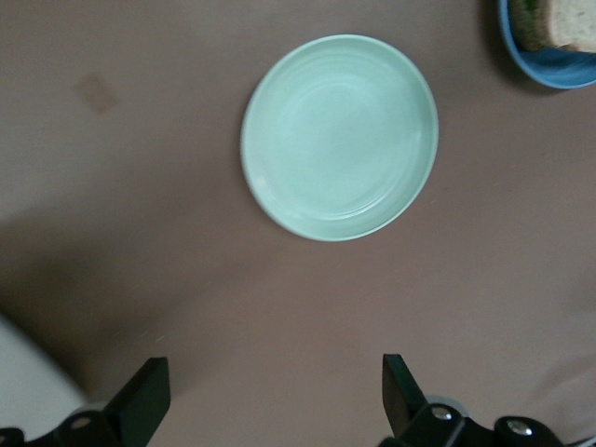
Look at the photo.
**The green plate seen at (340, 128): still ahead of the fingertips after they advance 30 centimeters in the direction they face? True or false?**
false

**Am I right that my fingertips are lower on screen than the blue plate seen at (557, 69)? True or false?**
true

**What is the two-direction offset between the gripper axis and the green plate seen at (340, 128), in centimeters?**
right 5.0 and up 14.5

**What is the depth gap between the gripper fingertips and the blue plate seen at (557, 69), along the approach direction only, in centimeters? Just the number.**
24.3

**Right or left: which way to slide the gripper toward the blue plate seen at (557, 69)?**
right

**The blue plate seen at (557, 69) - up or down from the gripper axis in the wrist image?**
up

